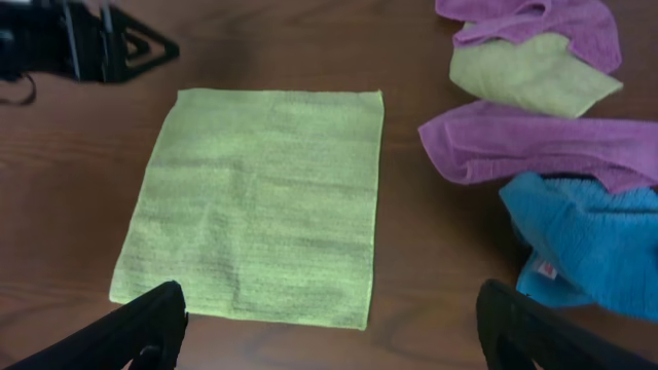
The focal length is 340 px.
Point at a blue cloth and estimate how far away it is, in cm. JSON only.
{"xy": [588, 227], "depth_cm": 29.8}
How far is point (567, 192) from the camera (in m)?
0.323
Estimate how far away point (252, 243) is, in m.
0.387
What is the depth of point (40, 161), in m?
0.472
